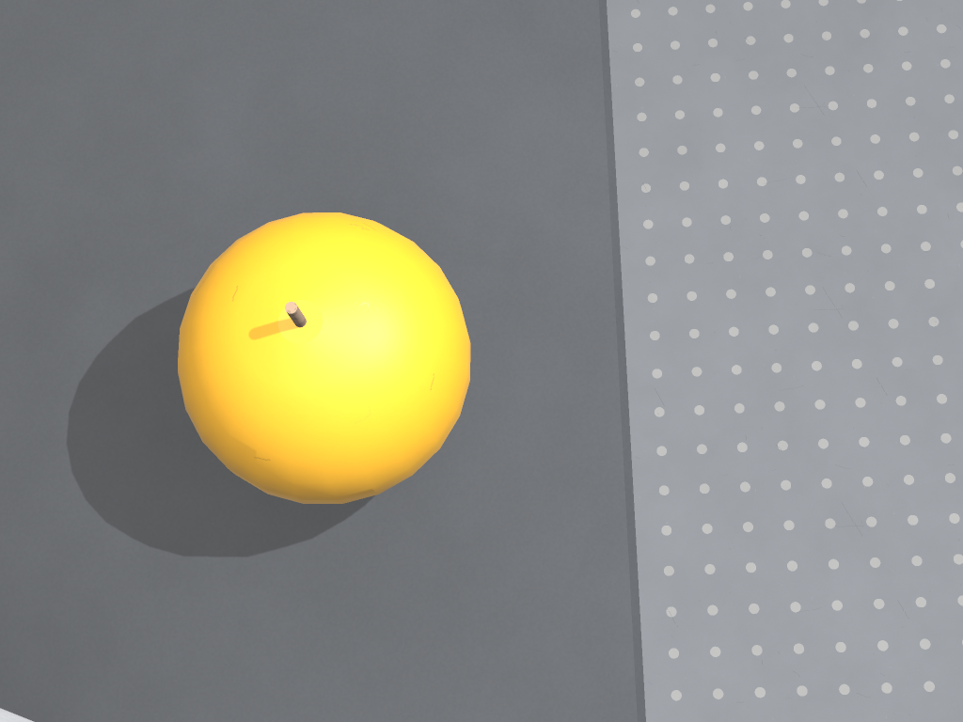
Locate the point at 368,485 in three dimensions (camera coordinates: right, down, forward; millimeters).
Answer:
(-24, 27, 347)

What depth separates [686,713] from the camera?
1.17m

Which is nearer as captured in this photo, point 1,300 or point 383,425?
point 383,425

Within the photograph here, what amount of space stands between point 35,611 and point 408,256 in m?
0.13

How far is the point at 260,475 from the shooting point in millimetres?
343

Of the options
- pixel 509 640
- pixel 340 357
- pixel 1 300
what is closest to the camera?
pixel 340 357

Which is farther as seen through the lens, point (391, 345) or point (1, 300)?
point (1, 300)

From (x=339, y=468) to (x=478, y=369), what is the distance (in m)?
0.06

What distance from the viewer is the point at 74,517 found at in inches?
15.22

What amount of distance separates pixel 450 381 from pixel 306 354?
0.110 feet

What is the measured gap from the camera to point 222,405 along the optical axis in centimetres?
33.7

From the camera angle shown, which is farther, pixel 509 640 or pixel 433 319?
pixel 509 640

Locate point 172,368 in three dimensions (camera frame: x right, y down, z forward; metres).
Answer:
(-0.075, 0.002, 0.394)

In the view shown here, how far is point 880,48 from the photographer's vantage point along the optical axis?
4.231 feet

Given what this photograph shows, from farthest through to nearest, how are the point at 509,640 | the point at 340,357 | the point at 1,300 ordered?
1. the point at 1,300
2. the point at 509,640
3. the point at 340,357

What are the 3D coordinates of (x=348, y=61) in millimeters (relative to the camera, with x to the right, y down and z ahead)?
(-34, -76, 411)

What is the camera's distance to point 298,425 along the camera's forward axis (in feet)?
1.09

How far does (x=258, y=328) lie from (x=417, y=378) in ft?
0.11

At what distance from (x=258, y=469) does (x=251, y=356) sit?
0.084 ft

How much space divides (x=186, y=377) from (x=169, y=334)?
0.175 feet

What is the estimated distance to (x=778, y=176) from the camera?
1269mm

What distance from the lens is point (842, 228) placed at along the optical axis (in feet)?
4.12

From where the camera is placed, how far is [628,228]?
4.160 ft
